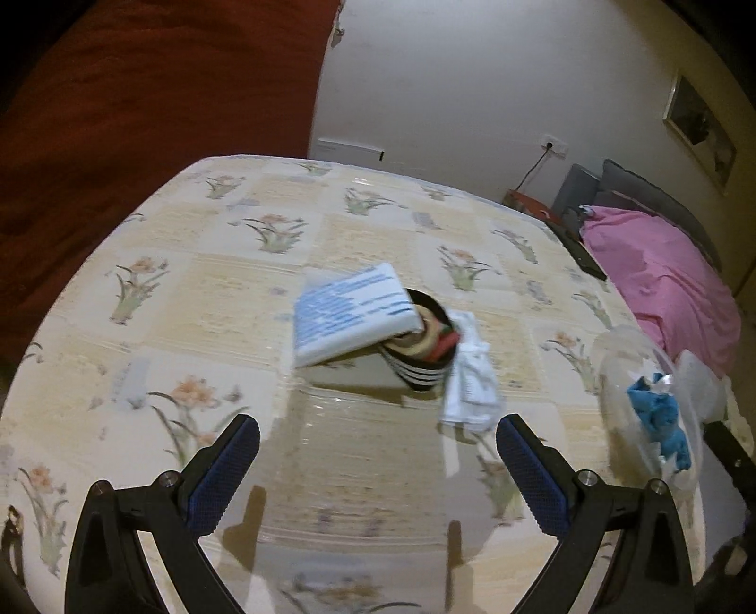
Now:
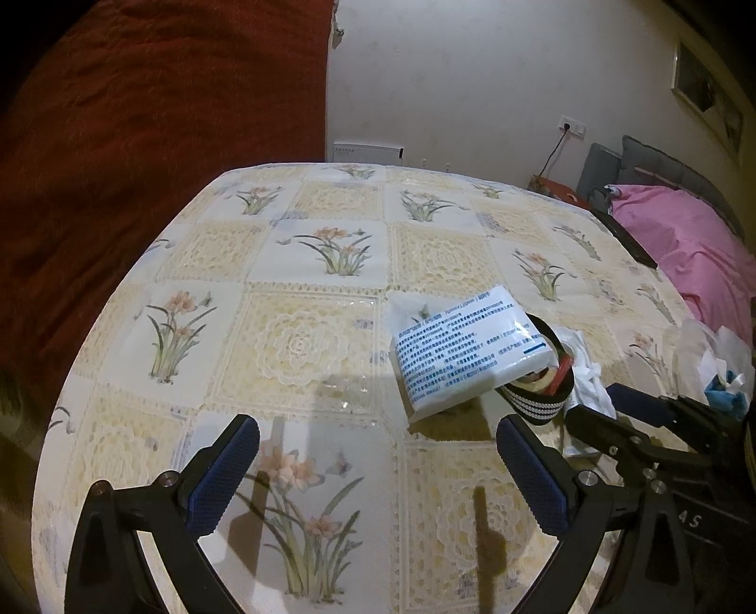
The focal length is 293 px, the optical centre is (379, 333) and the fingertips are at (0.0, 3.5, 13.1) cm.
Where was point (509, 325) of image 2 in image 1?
[383, 292]
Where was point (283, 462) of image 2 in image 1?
[192, 387]
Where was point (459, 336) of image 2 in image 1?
[341, 299]
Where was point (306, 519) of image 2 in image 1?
[200, 433]
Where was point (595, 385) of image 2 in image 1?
[480, 360]
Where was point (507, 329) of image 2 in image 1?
[380, 295]
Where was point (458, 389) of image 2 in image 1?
[329, 340]
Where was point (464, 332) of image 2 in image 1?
[346, 296]
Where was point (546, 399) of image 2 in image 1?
[423, 365]
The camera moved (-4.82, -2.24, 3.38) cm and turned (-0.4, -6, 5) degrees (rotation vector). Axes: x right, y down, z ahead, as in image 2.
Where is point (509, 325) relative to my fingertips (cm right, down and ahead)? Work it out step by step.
Same point in image 1: (383, 292)
Lens distortion: too large to triangulate
Estimated depth ≈ 13.9 cm
Right of the camera ≈ 6.6 cm
Down from the camera ≈ -0.4 cm
From the fingertips = (right, down, depth) - fingertips = (6.6, -0.4, 13.9) - (0.0, 3.5, 13.1) = (6.6, -3.9, 0.8) cm
Would closing now pinch that exact spot? no
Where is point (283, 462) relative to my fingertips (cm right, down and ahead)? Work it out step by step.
Same point in image 1: (192, 387)
Lens distortion: significant, but it mostly cancels in the depth
Without the rotation = (192, 387) rotated by (0.4, 6, -5) degrees = (238, 396)
Disparity in y = 396 - 462 = -66 px
Pixels from centre = 396 - 333 = 63 px
Depth = (focal length · move down - pixels from centre · move ahead) / disparity = (293 · (-2.24) - 63 · 3.38) / (-66) = (-656.32 - 212.94) / (-66) = -869.26 / (-66) = 13.2 cm
Right of the camera ≈ -4.9 cm
Down from the camera ≈ 6.6 cm
From the fingertips = (right, down, depth) - fingertips = (-4.9, 6.6, 13.2) - (0.0, 3.5, 13.1) = (-4.9, 3.1, 0.1) cm
Would closing now pinch that exact spot? no
